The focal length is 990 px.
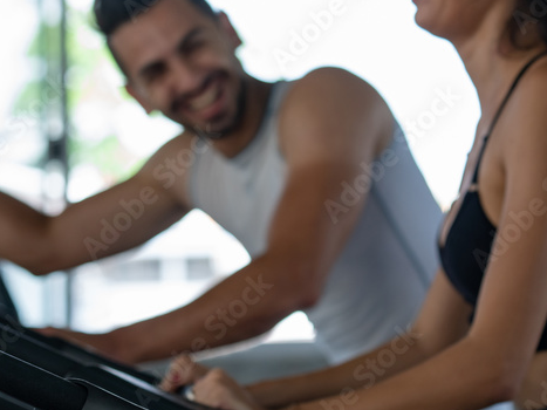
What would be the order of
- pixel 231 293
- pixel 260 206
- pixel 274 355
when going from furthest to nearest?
pixel 274 355
pixel 260 206
pixel 231 293

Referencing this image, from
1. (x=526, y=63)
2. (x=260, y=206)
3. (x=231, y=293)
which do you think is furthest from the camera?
(x=260, y=206)

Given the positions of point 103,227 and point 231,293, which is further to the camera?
point 103,227

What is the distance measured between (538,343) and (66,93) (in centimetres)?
268

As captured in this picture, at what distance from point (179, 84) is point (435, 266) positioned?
1.78ft

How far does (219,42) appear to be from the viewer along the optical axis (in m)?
1.78

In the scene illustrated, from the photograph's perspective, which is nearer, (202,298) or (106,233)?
(202,298)

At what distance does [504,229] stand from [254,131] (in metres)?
0.80

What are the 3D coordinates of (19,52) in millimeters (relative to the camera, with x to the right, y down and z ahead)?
(-909, -546, 3534)

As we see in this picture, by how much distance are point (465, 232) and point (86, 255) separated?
0.94 meters

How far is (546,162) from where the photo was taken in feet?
3.38

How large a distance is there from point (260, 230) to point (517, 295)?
2.64 ft

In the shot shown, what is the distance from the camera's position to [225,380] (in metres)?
1.04

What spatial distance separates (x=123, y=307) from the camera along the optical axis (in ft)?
11.7

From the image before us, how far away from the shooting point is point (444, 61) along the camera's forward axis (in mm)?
3612

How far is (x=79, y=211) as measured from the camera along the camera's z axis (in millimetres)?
1903

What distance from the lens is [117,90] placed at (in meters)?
3.55

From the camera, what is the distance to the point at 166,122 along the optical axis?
11.6 ft

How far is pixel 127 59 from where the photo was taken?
178 centimetres

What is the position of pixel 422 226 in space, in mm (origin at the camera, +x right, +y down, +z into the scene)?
(241, 35, 1617)

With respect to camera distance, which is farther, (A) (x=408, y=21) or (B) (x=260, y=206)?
(A) (x=408, y=21)

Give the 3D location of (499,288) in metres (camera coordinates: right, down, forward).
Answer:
(0.23, 0.08, 1.01)

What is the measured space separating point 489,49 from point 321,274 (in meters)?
0.43
